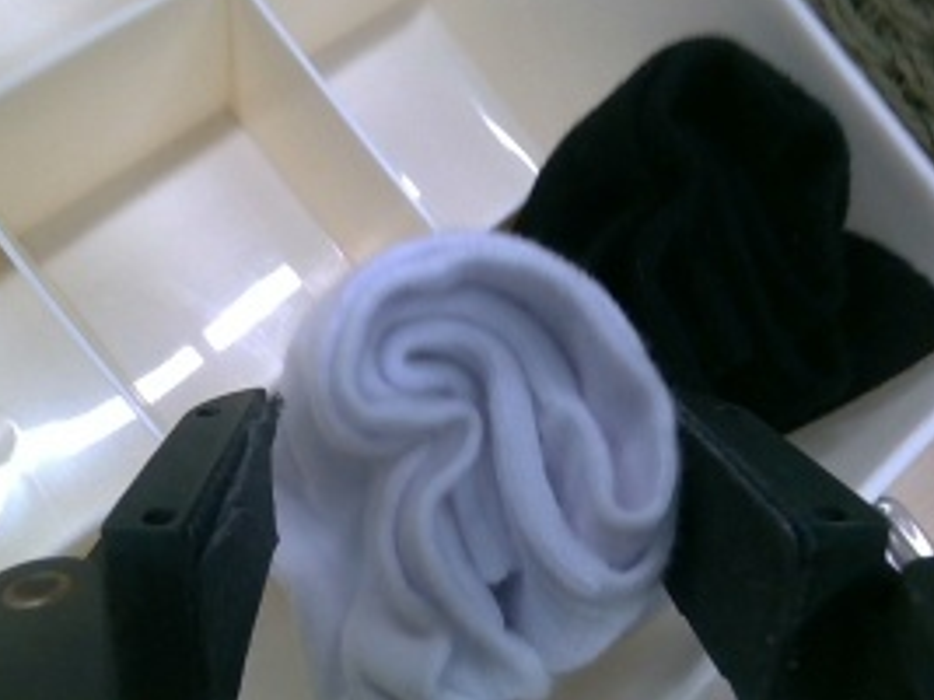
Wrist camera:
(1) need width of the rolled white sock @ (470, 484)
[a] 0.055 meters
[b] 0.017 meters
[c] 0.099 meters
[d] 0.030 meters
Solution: a
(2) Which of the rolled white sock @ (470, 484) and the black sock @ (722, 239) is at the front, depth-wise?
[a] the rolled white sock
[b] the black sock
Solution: a
